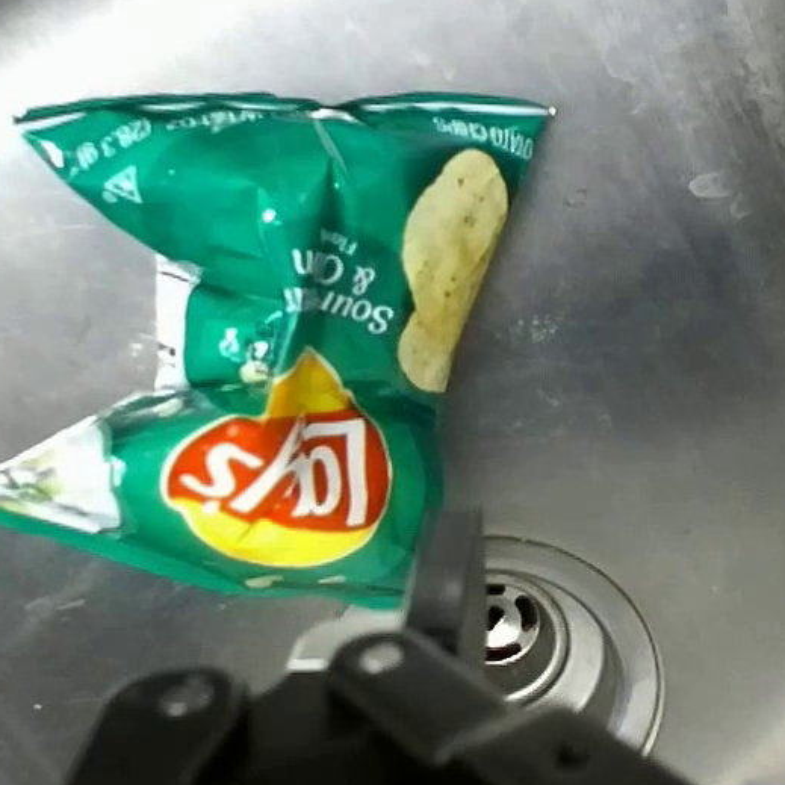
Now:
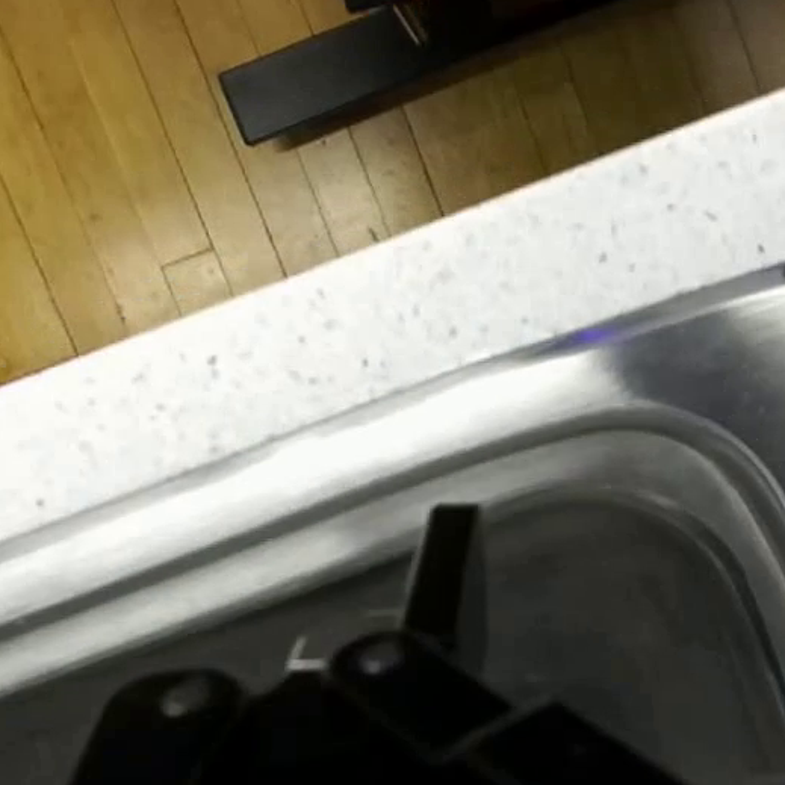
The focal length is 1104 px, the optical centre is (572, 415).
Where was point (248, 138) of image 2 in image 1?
out of view
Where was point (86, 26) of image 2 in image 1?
out of view
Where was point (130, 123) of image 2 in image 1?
out of view
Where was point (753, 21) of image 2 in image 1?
out of view
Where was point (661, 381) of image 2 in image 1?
out of view
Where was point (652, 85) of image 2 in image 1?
out of view
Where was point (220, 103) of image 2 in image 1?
out of view
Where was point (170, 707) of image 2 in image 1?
on the gripper
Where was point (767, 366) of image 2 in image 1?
out of view
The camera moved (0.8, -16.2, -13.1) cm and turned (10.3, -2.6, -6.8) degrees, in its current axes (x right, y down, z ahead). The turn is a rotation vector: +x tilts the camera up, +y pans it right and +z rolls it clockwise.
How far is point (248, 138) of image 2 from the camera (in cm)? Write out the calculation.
In image 1: out of view, so can't triangulate
Depth by eye ≈ 109.8 cm
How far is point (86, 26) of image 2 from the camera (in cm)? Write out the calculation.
In image 1: out of view, so can't triangulate
Depth by eye ≈ 112.5 cm
